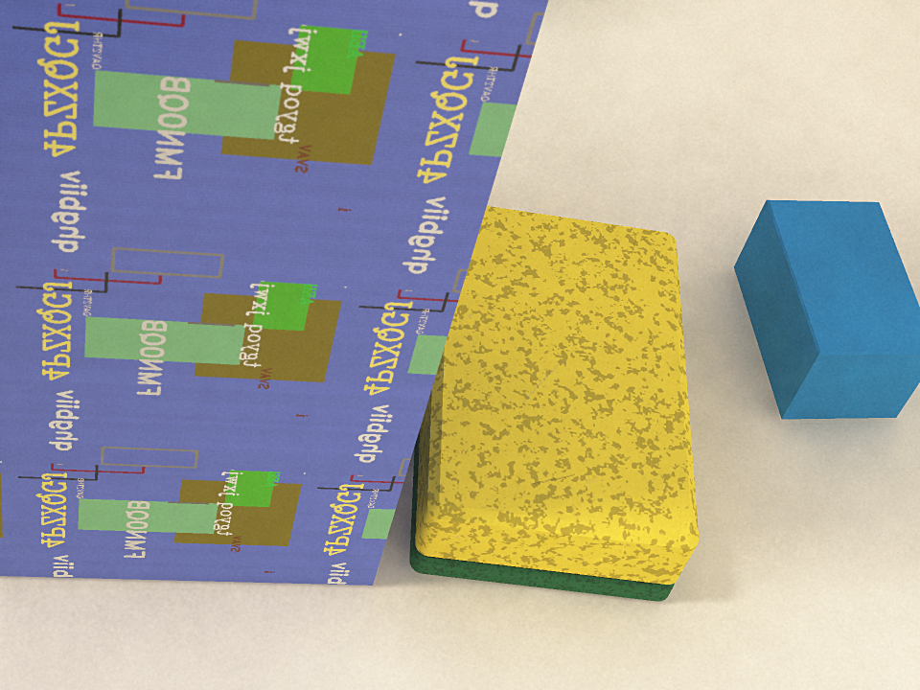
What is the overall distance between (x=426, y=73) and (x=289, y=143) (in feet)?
0.08

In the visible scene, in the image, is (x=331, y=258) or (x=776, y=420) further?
(x=776, y=420)

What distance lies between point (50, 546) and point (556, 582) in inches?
4.01

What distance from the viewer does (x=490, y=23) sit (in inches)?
9.25

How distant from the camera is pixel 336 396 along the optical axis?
300mm

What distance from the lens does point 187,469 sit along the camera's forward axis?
0.31 metres

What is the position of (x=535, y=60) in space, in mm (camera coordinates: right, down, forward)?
(20, -75, 461)

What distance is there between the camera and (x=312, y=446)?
0.31 meters

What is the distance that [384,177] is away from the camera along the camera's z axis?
257mm

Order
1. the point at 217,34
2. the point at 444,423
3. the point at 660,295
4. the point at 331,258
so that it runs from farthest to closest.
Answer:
the point at 660,295 → the point at 444,423 → the point at 331,258 → the point at 217,34

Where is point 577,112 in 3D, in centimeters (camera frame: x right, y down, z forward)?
(3.0, -6.0, 45.2)

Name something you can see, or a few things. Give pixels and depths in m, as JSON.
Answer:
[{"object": "block", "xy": [831, 310], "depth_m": 0.390}]

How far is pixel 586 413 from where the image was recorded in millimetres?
361

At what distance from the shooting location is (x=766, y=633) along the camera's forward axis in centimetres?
36.5

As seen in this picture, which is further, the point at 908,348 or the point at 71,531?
the point at 908,348

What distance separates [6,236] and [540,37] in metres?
0.23

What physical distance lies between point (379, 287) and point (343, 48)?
0.169 ft

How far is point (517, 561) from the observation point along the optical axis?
35.2 centimetres
